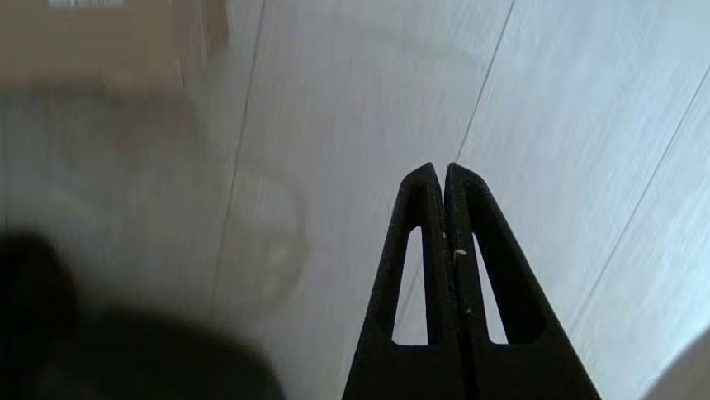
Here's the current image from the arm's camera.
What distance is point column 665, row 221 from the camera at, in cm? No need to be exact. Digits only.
53
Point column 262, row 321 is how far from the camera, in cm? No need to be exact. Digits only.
59
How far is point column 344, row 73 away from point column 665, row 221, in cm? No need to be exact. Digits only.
36
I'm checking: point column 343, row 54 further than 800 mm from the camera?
no
